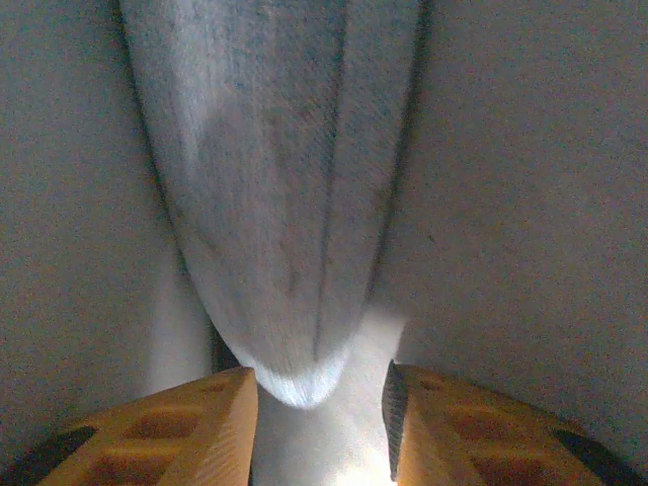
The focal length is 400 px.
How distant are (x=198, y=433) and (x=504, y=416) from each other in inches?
2.03

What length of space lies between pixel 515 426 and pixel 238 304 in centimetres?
6.1

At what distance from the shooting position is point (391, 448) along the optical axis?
0.087 meters

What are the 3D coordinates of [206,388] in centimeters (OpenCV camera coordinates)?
(-2.3, 2.9, 7.9)

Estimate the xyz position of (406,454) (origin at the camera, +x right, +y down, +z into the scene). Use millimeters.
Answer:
(17, 42, 77)

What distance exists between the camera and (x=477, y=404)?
72 mm

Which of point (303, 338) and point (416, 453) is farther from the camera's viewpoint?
point (303, 338)

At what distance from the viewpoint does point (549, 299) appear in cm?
6.2

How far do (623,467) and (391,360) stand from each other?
0.046m

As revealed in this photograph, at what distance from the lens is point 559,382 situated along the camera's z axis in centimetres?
6.4

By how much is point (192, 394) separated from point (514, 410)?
0.194 ft

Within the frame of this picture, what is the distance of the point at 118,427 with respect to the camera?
2.54 inches

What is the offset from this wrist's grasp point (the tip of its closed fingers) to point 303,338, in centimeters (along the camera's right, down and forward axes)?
(-0.5, -1.1, 0.0)

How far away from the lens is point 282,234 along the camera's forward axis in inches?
3.06

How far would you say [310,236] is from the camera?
79 mm

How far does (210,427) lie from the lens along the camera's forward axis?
0.065 metres

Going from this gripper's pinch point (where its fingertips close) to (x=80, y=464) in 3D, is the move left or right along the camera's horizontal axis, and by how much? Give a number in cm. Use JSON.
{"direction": "left", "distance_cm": 3.4}

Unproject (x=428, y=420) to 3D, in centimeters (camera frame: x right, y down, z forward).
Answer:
(1.8, 3.0, 6.7)

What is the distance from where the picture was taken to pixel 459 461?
56 millimetres

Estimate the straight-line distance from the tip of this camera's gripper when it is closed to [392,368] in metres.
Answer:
0.017

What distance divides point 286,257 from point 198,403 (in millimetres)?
32

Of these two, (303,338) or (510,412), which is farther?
(303,338)

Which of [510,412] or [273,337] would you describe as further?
[273,337]

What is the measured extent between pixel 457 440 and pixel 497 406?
1.5cm
